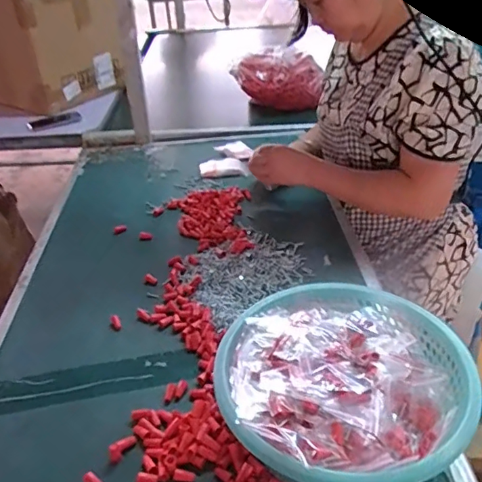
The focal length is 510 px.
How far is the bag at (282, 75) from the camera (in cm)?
146.9
